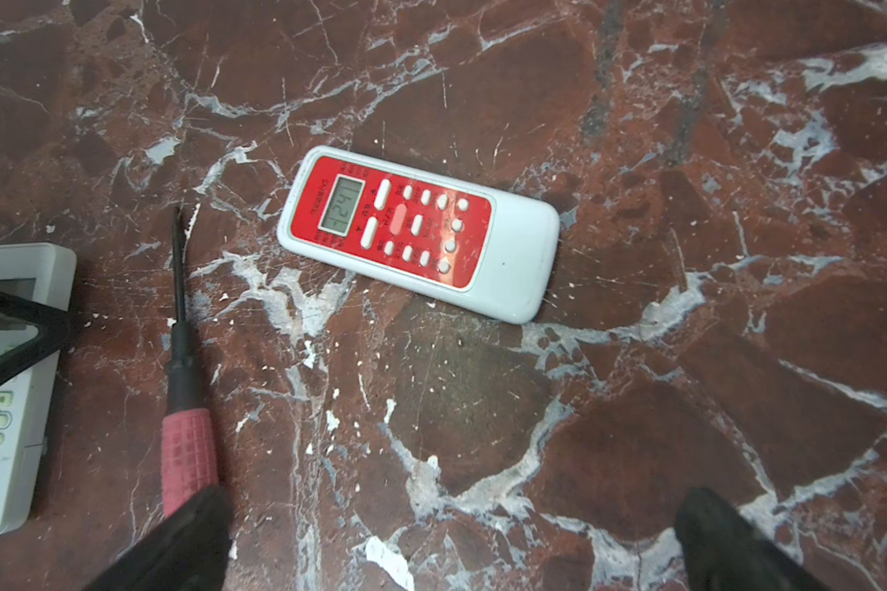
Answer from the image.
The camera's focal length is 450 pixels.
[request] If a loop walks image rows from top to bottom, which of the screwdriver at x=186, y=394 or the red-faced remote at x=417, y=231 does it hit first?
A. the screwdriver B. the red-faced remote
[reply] B
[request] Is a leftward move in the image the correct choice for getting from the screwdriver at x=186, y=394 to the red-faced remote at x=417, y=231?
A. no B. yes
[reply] A
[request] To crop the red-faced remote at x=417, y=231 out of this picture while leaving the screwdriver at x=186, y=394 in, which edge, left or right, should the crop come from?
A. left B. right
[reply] B
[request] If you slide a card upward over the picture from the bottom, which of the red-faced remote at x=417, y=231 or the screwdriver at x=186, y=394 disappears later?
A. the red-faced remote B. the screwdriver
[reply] A
